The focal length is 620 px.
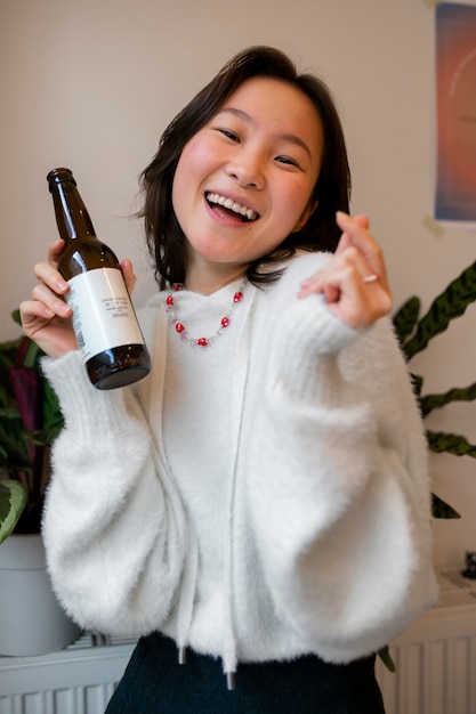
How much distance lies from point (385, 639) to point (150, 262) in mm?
754

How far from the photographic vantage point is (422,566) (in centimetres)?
59

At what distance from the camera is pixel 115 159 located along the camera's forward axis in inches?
43.5

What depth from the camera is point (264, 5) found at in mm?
1146

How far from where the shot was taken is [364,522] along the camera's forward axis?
1.78 ft

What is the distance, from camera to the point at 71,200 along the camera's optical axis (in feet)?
2.24

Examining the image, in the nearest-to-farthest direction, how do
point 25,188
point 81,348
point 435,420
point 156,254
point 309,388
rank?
point 309,388 → point 81,348 → point 156,254 → point 25,188 → point 435,420

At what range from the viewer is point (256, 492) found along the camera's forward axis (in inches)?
20.8

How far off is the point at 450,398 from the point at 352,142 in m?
0.53

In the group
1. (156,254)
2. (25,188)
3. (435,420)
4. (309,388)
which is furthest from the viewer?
(435,420)

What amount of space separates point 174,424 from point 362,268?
316 millimetres

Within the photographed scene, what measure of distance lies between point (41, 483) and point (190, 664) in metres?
0.47

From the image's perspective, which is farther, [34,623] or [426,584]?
[34,623]

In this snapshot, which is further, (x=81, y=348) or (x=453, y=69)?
(x=453, y=69)

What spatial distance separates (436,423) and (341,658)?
2.59 ft

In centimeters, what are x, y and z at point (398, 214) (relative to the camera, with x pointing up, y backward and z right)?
(28, -124, 32)

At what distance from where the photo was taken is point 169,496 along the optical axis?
0.67 meters

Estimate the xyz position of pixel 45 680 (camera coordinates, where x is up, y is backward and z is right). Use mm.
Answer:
(-498, -955, -297)

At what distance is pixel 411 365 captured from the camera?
4.18 feet

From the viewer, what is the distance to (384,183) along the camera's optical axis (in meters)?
1.23

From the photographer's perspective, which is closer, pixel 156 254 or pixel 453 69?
pixel 156 254

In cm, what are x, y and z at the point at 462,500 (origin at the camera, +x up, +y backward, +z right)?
(-30, -129, 47)

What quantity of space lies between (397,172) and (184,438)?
31.4 inches
